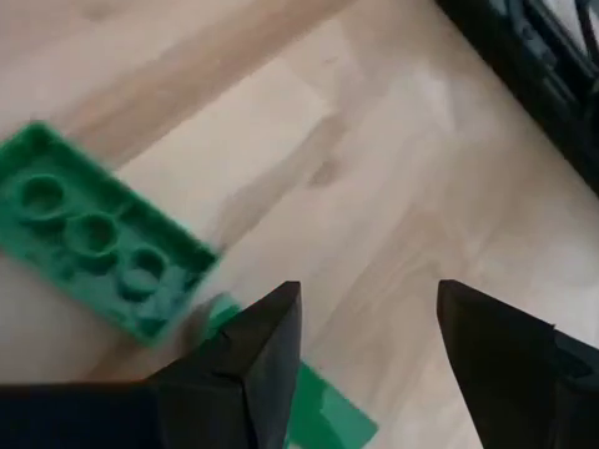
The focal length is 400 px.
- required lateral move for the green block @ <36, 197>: left
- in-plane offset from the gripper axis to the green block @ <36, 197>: 9.1 centimeters to the left and 2.5 centimeters up
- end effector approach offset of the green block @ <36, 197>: 0.9 centimeters
